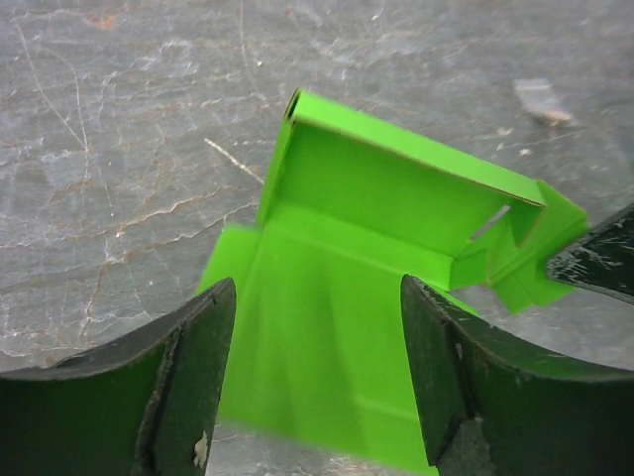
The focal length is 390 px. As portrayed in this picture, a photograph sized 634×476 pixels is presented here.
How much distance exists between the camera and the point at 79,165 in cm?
24.4

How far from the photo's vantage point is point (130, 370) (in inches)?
2.79

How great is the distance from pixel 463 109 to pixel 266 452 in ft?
0.969

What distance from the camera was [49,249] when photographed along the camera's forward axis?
0.721 ft

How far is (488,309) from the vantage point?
255mm

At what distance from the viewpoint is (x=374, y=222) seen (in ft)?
0.739

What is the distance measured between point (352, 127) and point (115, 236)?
0.156m

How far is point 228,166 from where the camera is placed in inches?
10.39

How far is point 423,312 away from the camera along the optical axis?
0.122 m

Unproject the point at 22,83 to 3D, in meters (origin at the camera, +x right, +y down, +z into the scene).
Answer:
(-0.204, -0.105, 0.261)

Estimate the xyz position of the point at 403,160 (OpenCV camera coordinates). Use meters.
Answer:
(0.039, -0.038, 0.188)

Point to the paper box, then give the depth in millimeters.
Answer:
(367, 228), 229 millimeters

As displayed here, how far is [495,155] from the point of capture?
1.030 ft

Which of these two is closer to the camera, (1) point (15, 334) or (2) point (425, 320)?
(2) point (425, 320)

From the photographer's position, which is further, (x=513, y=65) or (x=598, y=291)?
(x=513, y=65)

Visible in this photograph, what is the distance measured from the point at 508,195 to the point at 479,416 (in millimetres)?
130

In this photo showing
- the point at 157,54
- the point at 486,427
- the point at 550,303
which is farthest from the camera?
the point at 157,54

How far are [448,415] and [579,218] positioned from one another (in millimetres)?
141
